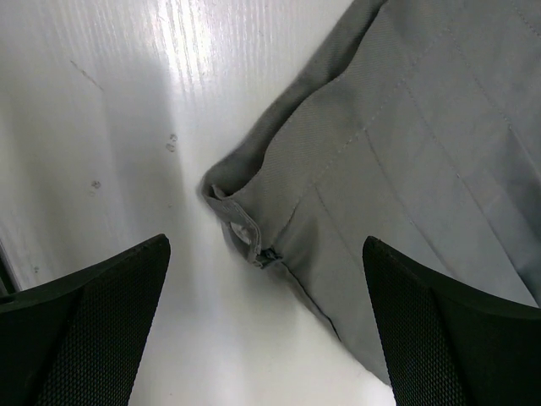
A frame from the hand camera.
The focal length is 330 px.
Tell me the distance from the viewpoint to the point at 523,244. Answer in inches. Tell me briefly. Around 11.3 in.
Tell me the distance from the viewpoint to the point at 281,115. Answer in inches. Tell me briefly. Around 7.0 in.
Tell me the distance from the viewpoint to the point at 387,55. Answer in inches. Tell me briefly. Around 7.3 in.
